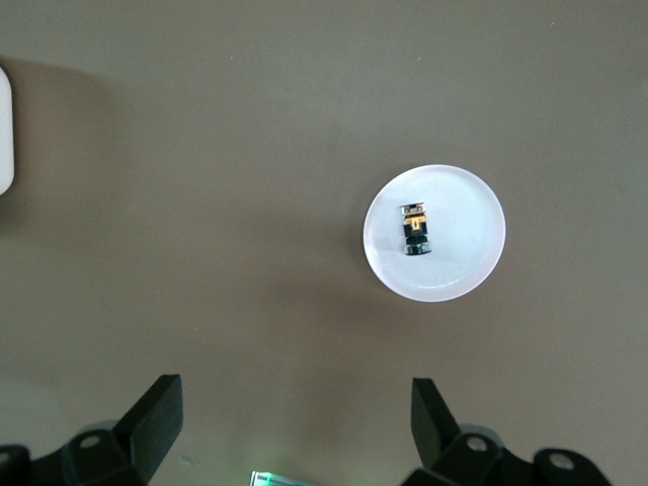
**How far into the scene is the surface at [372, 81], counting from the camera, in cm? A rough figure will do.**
approx. 50 centimetres

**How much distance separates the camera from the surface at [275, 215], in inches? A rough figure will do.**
approx. 22 inches

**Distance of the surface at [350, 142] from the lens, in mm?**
approx. 522 millimetres

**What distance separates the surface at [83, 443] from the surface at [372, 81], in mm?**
approx. 494 millimetres

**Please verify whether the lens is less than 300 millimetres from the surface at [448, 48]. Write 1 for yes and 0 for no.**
0

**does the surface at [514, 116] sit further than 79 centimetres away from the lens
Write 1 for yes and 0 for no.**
0

